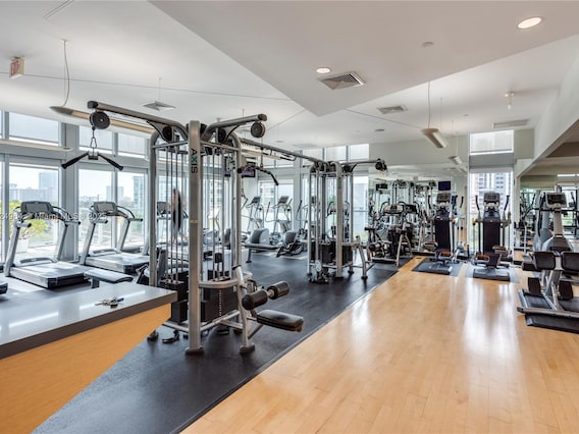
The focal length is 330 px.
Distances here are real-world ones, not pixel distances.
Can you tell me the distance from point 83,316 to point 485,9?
2988 millimetres

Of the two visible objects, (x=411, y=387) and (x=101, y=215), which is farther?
(x=101, y=215)

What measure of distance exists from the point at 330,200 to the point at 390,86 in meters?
4.43

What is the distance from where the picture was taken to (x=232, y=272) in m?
3.67

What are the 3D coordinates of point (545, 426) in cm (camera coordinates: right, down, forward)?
(163, 133, 206)

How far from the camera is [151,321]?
1.65 meters

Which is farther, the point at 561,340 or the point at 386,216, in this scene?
the point at 386,216

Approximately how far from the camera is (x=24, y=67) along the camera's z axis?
4.41 m

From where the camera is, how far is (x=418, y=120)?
23.5 ft

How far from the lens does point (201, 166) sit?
3232 mm

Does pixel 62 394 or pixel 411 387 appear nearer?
pixel 62 394

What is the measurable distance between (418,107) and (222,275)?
491 centimetres

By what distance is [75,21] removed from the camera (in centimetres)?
333

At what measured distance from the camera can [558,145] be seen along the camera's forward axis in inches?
215

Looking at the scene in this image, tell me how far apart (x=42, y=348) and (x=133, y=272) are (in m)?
5.76

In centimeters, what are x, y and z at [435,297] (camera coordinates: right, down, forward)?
(220, 122, 495)

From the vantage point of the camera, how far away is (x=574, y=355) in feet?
9.94

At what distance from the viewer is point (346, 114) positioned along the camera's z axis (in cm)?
684

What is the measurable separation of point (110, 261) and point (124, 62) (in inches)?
161

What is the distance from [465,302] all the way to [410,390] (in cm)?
279

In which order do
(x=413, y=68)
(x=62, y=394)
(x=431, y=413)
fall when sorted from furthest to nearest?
1. (x=413, y=68)
2. (x=431, y=413)
3. (x=62, y=394)

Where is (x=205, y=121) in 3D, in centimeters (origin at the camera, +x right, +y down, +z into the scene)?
(-179, -205, 727)

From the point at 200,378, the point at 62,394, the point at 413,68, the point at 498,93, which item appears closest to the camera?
the point at 62,394
